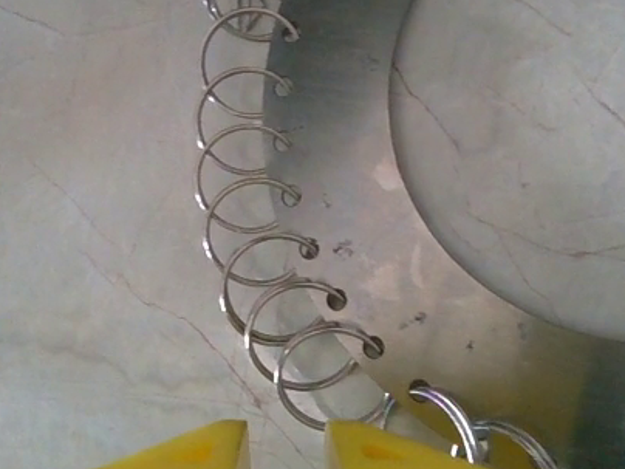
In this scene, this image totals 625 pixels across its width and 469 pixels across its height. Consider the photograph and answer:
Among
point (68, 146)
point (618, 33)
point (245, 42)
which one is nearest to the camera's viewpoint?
point (618, 33)

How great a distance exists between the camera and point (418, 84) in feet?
0.39

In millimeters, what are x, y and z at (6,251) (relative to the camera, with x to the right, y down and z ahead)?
(-84, 5, 162)

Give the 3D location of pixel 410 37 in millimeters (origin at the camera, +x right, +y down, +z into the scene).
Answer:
(19, -39, 119)

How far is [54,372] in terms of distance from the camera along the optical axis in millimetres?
154

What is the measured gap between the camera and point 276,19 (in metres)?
0.13

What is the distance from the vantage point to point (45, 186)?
15.6 centimetres

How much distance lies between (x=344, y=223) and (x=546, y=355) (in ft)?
0.15

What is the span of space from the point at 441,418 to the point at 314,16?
0.08m

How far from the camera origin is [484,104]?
114 mm

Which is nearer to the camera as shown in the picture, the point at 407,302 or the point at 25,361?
the point at 407,302

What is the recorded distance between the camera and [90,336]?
150mm

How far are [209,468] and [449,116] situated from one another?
3.02 inches

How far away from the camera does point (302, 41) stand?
127 millimetres

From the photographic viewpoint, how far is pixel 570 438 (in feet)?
0.35

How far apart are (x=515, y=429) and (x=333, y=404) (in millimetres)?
35

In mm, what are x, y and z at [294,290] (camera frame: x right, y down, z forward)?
(-4, 12, 128)

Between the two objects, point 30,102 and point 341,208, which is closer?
point 341,208

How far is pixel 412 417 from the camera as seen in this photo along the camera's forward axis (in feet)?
0.39

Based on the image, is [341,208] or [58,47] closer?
[341,208]

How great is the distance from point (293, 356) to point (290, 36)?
0.07m

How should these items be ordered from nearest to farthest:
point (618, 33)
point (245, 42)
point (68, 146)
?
1. point (618, 33)
2. point (245, 42)
3. point (68, 146)

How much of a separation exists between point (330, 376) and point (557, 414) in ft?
0.14
